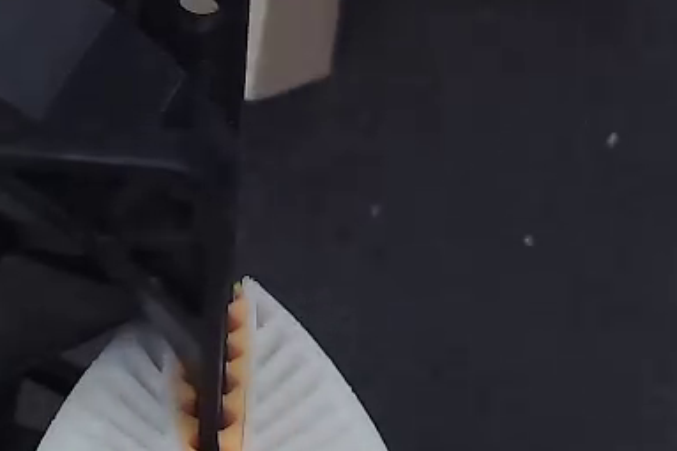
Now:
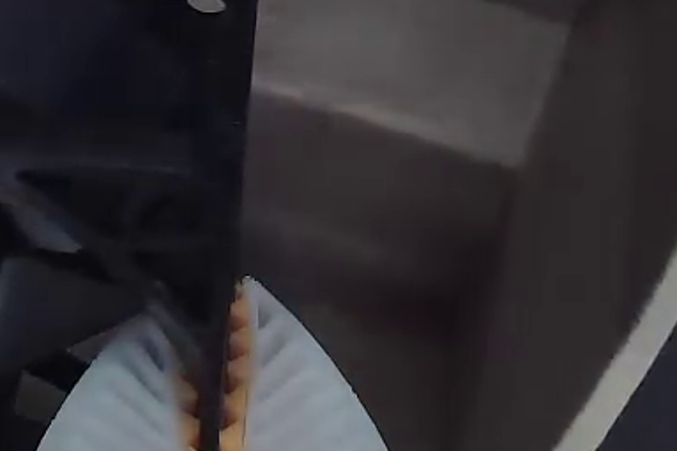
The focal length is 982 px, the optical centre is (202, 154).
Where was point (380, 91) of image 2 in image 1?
out of view
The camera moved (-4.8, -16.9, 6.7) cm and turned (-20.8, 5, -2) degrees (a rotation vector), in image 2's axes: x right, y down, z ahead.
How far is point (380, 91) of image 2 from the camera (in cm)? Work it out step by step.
Match in image 1: out of view, so can't triangulate
Depth by eye ≈ 19.5 cm
